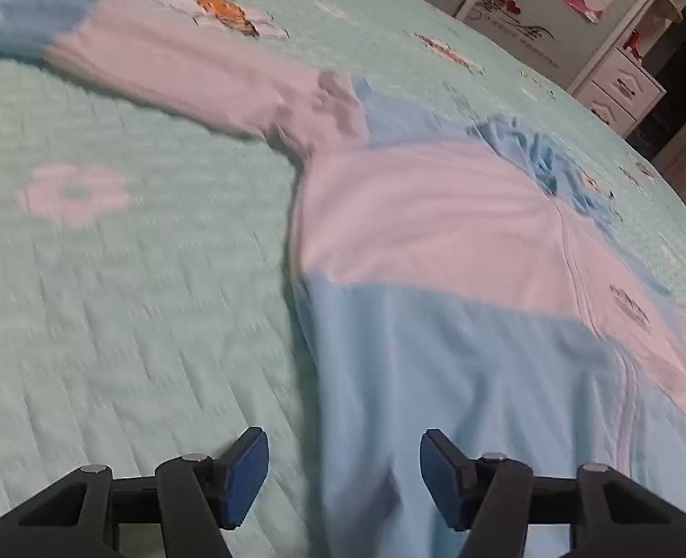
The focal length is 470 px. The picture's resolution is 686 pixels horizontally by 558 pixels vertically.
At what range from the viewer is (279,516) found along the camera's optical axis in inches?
5.27

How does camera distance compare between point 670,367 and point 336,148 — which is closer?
point 336,148

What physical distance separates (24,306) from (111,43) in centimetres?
22.5

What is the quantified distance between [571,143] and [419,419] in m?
0.76

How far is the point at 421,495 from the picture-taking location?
0.16m

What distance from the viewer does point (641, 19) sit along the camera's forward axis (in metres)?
1.71

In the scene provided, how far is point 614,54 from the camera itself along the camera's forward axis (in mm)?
1829

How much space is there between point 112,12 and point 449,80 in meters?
0.45

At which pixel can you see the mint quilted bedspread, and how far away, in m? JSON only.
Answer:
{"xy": [39, 309], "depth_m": 0.140}

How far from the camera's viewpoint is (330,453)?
6.07 inches

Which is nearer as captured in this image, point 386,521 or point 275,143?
point 386,521

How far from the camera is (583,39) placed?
1830 mm

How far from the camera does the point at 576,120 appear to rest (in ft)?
3.23

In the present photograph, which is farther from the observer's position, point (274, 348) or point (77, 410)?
point (274, 348)

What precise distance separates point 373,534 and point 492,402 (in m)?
0.09

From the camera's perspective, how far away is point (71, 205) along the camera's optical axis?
0.18 m

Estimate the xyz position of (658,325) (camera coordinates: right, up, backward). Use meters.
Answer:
(0.326, -0.040, -0.402)

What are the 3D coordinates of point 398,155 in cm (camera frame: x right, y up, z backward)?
(4.1, 9.2, -33.7)
